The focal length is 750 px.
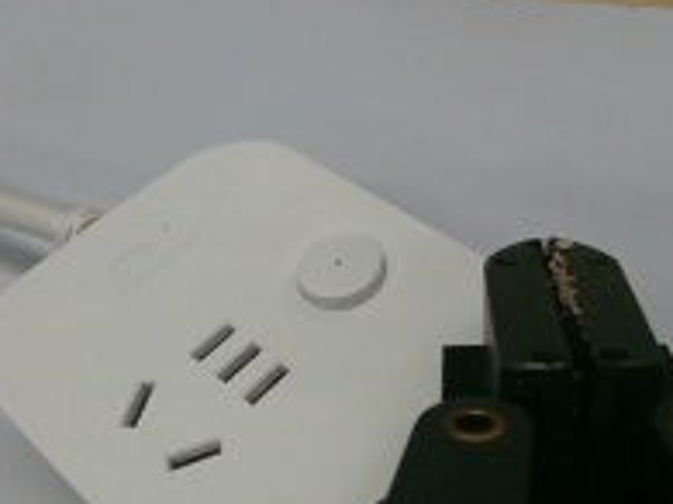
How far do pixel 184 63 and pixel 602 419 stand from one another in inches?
7.42

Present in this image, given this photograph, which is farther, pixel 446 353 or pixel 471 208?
pixel 471 208

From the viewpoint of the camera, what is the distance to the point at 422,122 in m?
0.200

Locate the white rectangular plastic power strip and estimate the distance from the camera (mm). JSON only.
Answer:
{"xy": [212, 384], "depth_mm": 116}

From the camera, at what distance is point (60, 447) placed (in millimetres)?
116

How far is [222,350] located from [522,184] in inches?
3.54

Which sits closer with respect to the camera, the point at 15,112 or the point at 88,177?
the point at 88,177

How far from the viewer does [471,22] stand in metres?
0.226

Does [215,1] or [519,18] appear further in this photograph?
[215,1]

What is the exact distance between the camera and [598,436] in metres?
0.075

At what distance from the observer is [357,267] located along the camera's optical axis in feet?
0.402

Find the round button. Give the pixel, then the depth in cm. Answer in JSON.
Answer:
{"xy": [339, 267], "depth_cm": 12.3}

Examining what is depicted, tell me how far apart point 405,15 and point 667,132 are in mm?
92

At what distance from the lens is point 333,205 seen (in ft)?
0.451

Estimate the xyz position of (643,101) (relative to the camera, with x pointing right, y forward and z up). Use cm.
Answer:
(8.1, 18.9, 4.0)

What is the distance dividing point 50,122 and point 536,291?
176 millimetres

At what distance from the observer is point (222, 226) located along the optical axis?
0.138 metres

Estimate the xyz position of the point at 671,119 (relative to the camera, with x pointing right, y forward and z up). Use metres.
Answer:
(0.086, 0.182, 0.034)

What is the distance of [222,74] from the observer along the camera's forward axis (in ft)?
0.742
